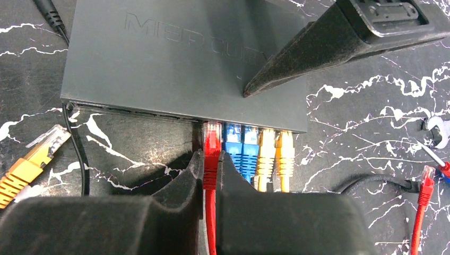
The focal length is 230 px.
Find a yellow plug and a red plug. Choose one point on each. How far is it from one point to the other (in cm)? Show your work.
Yellow plug: at (285, 154), depth ~ 17.3 cm
Red plug: at (427, 188), depth ~ 24.9 cm
Difference in the image plane ~ 18.2 cm
Depth difference = 24.9 - 17.3 = 7.6 cm
Total distance = sqrt(difference in the image plane**2 + depth difference**2) = sqrt(18.2**2 + 7.6**2) = 19.7 cm
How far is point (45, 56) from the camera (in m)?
0.131
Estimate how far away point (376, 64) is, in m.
0.272
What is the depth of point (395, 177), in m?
0.254
